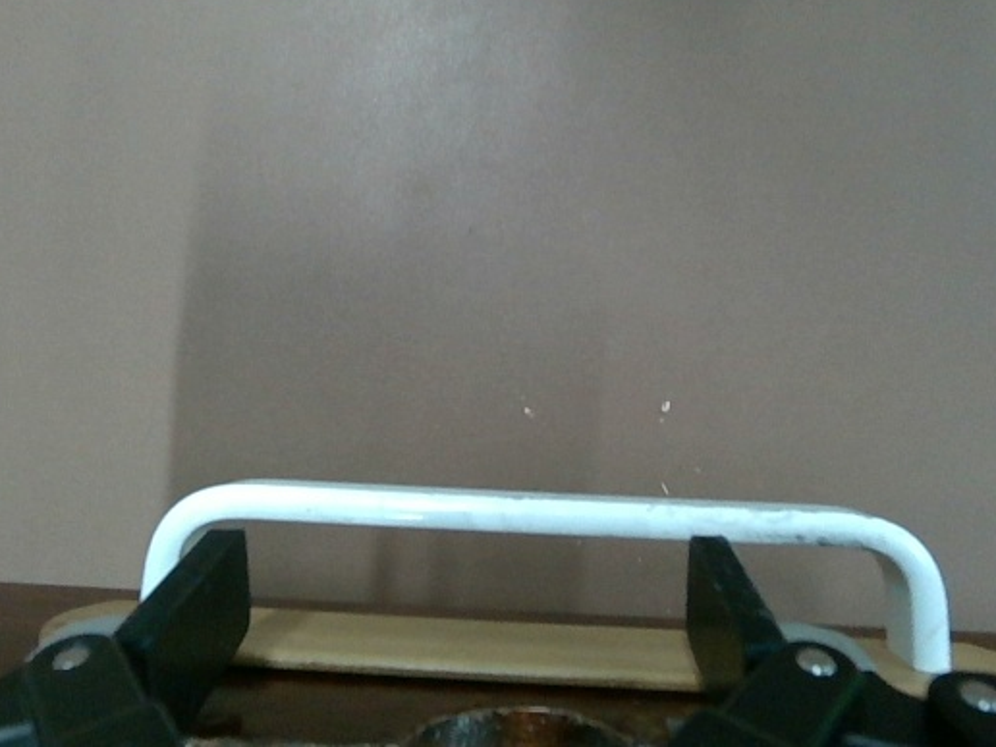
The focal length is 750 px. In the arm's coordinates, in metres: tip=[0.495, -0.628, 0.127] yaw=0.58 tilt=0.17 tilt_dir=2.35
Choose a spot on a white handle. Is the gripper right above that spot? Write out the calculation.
White handle: pixel (917, 610)
Spot straight below the gripper: (500, 475)
Gap right in the image: about 0.094 m
Gap up in the image: about -0.006 m
Image right, in the arm's axes = (cos(yaw), sin(yaw)) = (cos(0.58), sin(0.58)) = (0.836, 0.548)
Image up, in the arm's axes = (-sin(yaw), cos(yaw)) = (-0.548, 0.836)
Move = gap right * image right + gap up * image up = 0.094 * (0.836, 0.548) + (-0.006) * (-0.548, 0.836) = (0.082, 0.046) m
New position = tip + move = (0.495, -0.628) + (0.082, 0.046) = (0.577, -0.582) m
Length of the move = sqrt(0.082^2 + 0.046^2) = 0.094 m
Lined up (within 0.02 m)? 0.094 >= 0.02, so no
